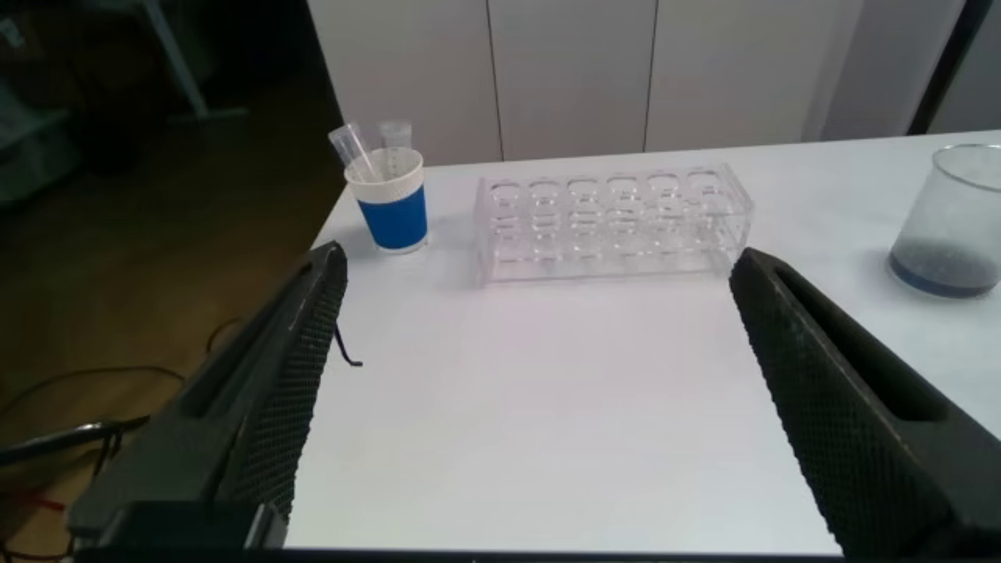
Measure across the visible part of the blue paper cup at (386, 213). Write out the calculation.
True size: about 10.3 cm
Edge pixels: (381, 149), (390, 250)
Size in the image = sqrt((390 - 381)^2 + (250 - 149)^2) = 101 px
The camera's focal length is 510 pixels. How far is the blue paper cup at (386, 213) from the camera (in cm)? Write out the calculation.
Distance from the camera = focal length * true size / size in the image = 510 * 10.3 / 101 = 52.0 cm
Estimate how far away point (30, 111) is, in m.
2.59
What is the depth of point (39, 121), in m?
2.63
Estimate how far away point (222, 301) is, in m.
1.77
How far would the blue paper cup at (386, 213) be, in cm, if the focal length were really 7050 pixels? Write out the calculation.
Distance from the camera = focal length * true size / size in the image = 7050 * 10.3 / 101 = 719.0 cm
